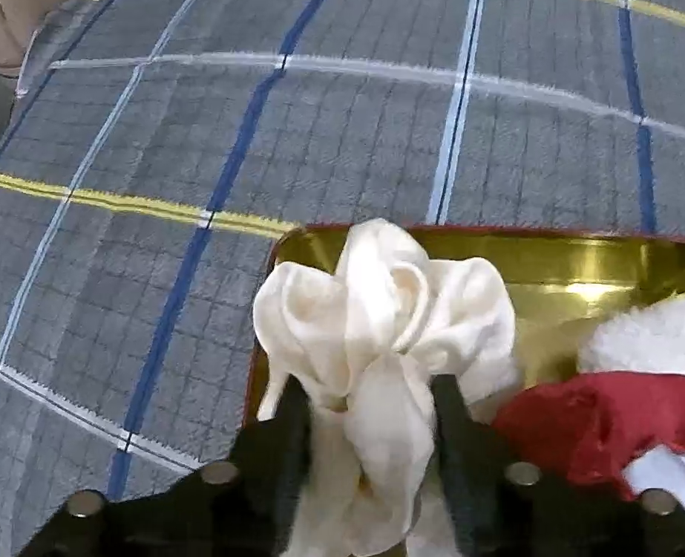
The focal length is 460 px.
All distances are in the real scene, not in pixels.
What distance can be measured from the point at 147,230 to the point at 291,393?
146 mm

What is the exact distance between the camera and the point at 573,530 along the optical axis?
0.202 ft

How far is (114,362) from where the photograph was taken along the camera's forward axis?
19.1 centimetres

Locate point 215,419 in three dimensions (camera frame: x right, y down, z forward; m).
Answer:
(-0.053, 0.058, 0.177)

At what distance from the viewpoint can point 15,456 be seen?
0.178 meters

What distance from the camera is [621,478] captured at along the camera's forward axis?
0.082 meters

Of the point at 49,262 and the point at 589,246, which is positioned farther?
the point at 49,262

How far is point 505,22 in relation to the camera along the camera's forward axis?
0.775 ft

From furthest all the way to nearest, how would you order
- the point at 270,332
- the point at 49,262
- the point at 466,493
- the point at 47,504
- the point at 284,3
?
1. the point at 284,3
2. the point at 49,262
3. the point at 47,504
4. the point at 270,332
5. the point at 466,493

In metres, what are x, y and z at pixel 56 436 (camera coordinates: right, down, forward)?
(-0.140, 0.077, 0.180)

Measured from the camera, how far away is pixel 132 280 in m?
0.206

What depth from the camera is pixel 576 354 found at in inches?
6.45

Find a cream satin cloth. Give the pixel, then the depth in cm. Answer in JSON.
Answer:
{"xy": [378, 331], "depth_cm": 11.5}

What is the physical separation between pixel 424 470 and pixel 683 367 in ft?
0.301

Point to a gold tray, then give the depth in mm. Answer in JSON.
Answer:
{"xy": [600, 263], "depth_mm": 149}

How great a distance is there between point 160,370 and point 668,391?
0.622 ft

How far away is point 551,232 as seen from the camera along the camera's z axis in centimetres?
13.8

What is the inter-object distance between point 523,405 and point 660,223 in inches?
5.78

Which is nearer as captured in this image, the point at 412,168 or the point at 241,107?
the point at 412,168
